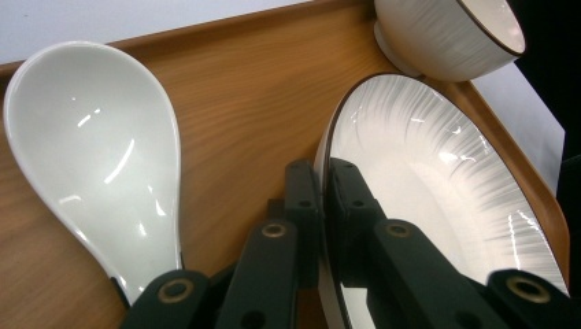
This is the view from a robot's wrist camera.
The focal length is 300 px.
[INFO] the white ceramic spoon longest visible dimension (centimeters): 6.8
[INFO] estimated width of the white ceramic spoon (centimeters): 4.5
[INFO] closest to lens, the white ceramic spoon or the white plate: white ceramic spoon
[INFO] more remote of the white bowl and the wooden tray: white bowl
